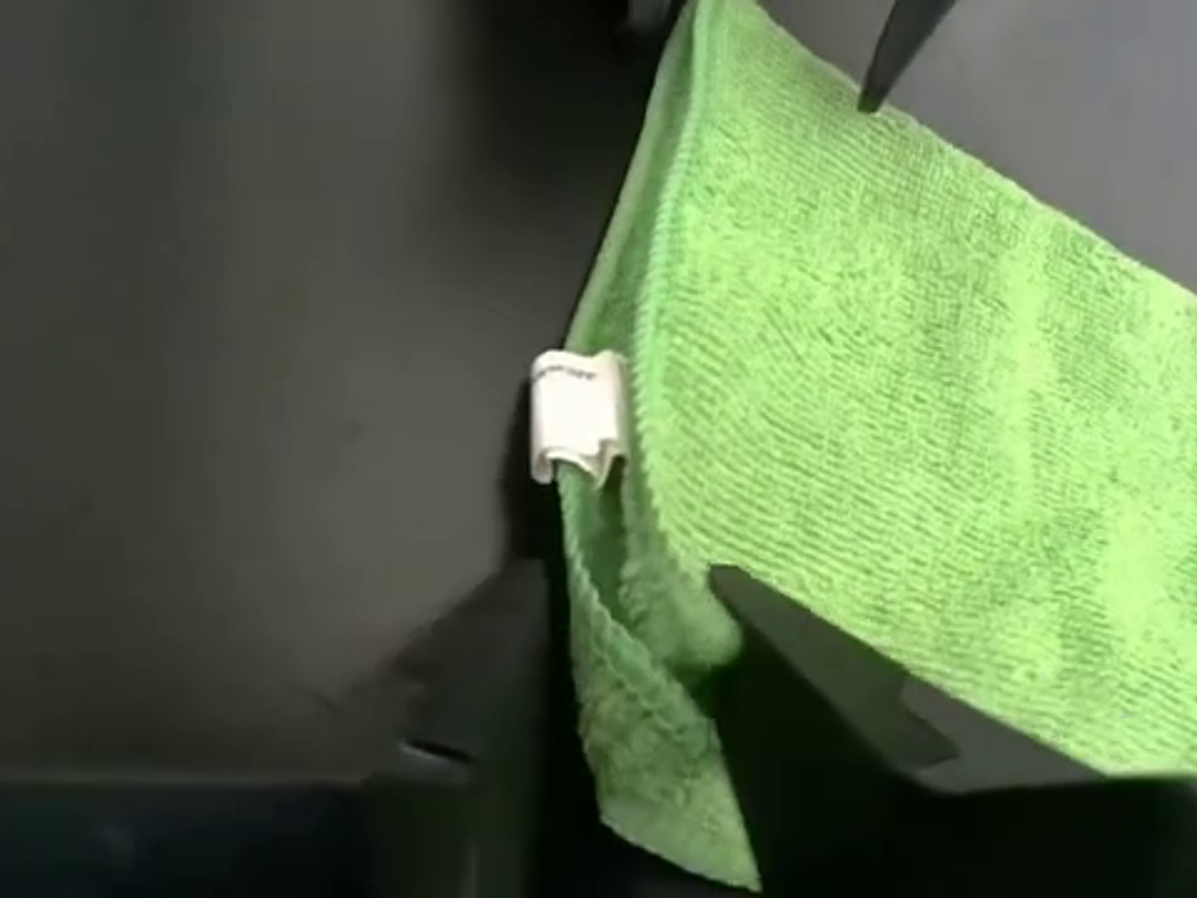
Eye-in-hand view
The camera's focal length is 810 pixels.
Prompt: Kindly provide the distance between the small white label at (577, 382) and the lime-green towel at (986, 440). (Unit: cm) Write numbers in words.
Response: Eight centimetres.

Prompt: Camera-wise, the lime-green towel or the small white label, which is closer?
Response: The small white label.

